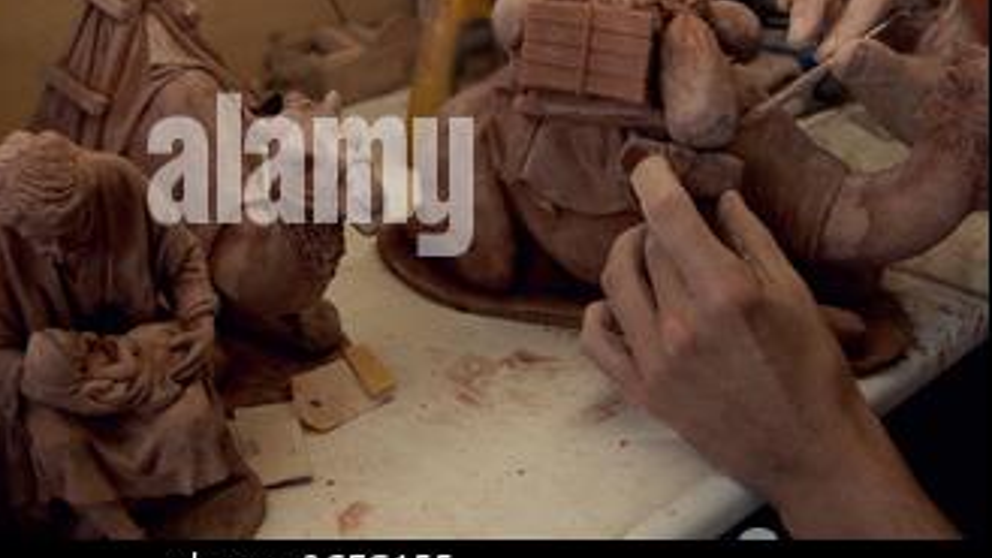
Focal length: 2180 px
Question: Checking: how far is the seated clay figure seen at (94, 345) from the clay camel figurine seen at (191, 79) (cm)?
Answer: 21.7 cm

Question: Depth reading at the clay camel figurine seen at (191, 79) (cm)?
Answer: 126.4 cm

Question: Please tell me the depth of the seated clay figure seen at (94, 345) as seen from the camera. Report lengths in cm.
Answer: 110.6 cm

